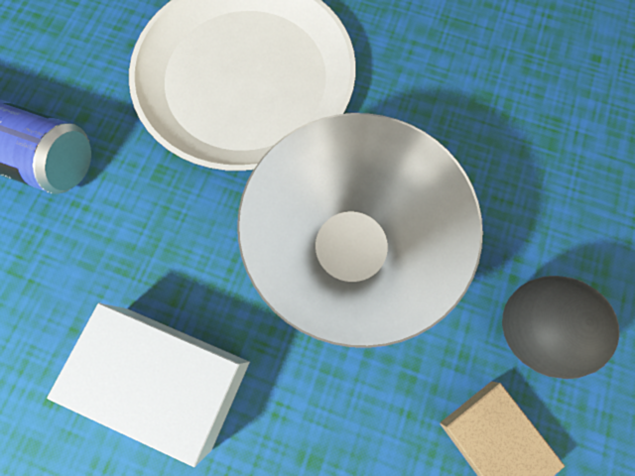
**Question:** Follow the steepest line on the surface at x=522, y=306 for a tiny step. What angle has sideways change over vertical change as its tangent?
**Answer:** 23 degrees

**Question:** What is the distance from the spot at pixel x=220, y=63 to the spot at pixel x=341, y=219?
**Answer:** 172 mm

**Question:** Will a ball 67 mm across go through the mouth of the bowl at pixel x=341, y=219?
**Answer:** yes

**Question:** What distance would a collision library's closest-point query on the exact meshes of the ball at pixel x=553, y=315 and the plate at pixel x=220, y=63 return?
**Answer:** 176 mm

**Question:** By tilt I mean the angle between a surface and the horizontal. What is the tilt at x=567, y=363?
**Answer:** 50 degrees

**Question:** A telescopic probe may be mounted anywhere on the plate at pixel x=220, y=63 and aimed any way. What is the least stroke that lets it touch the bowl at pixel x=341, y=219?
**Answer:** 30 mm

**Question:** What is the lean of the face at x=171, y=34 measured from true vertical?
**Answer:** 59 degrees

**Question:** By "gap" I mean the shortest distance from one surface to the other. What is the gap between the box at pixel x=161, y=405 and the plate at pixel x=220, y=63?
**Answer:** 117 mm

